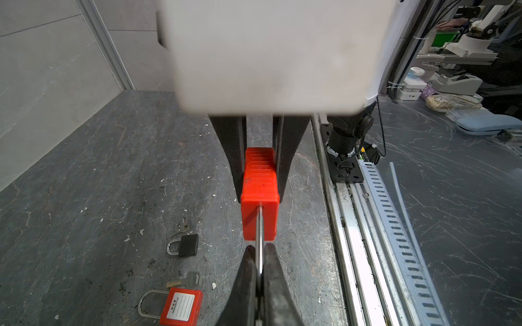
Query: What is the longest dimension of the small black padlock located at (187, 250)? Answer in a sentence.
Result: In real life, the small black padlock located at (187, 250) is about 59 mm long.
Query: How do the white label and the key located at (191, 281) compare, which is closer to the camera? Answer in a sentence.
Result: Of the white label and the key located at (191, 281), the camera is closer to the white label.
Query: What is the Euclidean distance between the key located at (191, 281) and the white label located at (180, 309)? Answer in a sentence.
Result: The vector from the key located at (191, 281) to the white label located at (180, 309) has a length of 41 mm.
